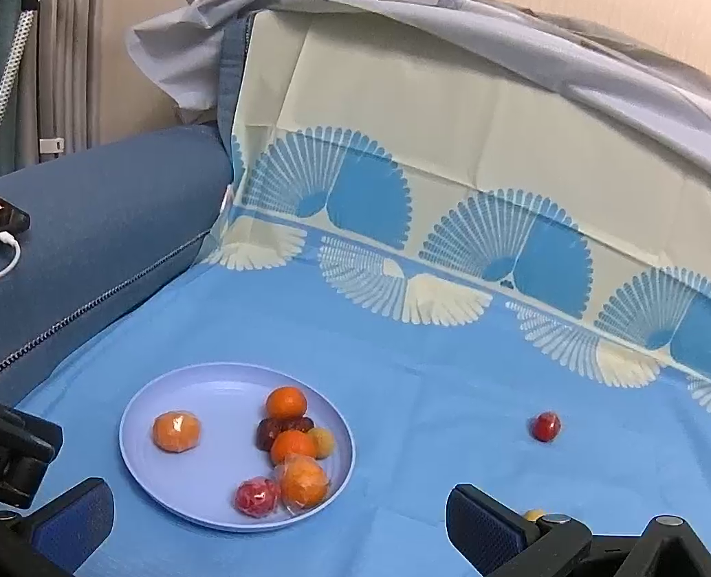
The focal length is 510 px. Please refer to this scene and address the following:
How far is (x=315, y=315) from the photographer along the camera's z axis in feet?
2.13

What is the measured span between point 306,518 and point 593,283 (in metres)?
0.59

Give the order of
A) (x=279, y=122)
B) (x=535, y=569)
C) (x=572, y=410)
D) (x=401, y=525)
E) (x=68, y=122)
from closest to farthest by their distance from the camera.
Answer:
(x=535, y=569)
(x=401, y=525)
(x=572, y=410)
(x=279, y=122)
(x=68, y=122)

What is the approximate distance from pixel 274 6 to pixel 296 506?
74.3cm

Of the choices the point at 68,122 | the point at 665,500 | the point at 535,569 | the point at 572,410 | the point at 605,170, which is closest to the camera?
the point at 535,569

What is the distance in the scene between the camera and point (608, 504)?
0.44 meters

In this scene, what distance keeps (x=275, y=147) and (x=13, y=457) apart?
2.324 ft

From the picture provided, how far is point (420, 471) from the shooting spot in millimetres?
440

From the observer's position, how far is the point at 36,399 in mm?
386

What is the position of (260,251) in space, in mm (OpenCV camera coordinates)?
(-143, -58, 779)

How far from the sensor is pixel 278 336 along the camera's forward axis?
1.935 feet

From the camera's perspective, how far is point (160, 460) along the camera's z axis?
0.38 meters

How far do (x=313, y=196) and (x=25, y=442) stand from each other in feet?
2.28

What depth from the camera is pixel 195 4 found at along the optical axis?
724mm

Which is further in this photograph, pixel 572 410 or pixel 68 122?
pixel 68 122

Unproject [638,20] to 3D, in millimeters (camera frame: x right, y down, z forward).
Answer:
(518, -494, 730)

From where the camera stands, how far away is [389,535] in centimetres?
36.5

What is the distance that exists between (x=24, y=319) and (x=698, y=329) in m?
0.93

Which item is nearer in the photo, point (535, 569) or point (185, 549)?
point (535, 569)

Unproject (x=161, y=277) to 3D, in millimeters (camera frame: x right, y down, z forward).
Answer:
(-252, -18, 640)

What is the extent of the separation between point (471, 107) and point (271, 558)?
2.155ft

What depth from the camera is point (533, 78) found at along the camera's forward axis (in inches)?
27.26

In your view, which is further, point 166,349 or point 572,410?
point 572,410
